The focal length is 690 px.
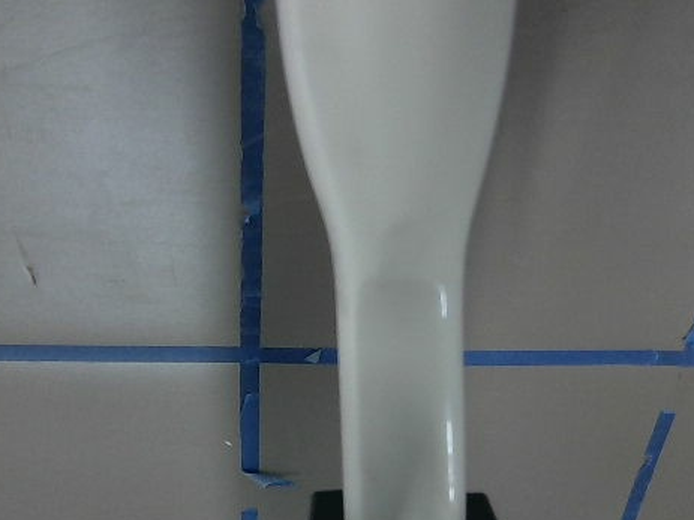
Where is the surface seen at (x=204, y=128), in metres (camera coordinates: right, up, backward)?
(-0.061, 0.057, -0.302)

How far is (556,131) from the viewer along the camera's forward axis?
0.315m

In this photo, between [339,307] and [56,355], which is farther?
[56,355]

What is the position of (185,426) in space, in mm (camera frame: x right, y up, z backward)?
(-88, -90, -374)

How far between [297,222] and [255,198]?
0.023 m

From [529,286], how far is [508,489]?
5.52 inches

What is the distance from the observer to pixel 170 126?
0.986 ft

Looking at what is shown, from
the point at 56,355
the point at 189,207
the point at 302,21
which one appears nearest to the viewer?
the point at 302,21

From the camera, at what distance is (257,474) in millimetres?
393

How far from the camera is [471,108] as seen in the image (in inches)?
5.33

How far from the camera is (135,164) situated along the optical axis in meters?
0.306

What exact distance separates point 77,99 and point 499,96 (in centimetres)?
21.2

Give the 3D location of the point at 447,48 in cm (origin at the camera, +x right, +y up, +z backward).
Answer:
(1.9, 3.9, -13.1)

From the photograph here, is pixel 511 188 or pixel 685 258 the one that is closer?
pixel 511 188

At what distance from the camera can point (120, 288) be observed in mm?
333

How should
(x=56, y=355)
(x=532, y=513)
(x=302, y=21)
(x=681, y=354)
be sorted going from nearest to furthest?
(x=302, y=21), (x=56, y=355), (x=681, y=354), (x=532, y=513)

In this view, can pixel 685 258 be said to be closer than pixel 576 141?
No

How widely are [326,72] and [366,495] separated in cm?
8.2

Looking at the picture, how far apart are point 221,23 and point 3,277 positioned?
15.7 cm

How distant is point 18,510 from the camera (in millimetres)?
391

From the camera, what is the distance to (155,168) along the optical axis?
308 mm

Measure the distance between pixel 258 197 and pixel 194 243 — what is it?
38mm

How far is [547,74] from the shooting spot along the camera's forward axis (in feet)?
0.996
